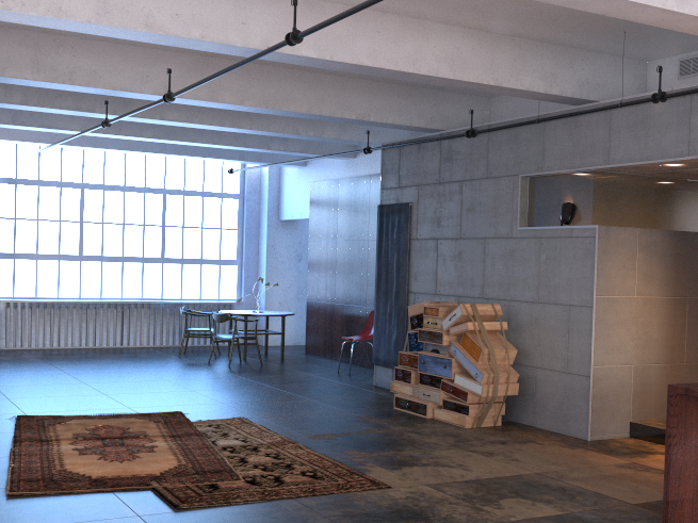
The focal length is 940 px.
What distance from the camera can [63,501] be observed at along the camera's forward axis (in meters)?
6.51

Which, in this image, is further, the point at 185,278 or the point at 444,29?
the point at 185,278

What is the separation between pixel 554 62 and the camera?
9530mm

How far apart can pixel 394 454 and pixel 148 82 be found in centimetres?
498

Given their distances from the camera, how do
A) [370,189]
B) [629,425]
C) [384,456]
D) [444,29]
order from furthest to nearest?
[370,189] → [629,425] → [444,29] → [384,456]

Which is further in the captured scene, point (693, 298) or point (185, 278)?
point (185, 278)

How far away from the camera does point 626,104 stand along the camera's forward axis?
8.80 m

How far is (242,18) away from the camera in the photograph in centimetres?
797

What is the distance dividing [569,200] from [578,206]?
15 cm

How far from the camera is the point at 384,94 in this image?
1187 cm

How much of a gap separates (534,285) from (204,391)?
454 centimetres

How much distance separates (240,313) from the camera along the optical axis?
15.9 m

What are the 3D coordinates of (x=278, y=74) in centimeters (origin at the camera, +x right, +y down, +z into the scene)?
(-82, -220, 1121)

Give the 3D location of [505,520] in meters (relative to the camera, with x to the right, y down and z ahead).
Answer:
(1.05, 1.74, 6.24)

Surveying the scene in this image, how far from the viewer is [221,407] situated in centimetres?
1079

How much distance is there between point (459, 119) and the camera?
40.7 feet

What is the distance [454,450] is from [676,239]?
3349mm

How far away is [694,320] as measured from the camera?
9.90 m

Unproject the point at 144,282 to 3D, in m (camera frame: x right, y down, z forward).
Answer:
(-3.87, 0.41, 18.12)

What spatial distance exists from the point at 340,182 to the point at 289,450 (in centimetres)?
866

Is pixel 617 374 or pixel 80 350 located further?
pixel 80 350

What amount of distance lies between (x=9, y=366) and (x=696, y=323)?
9.73 metres

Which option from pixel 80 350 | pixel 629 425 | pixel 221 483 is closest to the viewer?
pixel 221 483
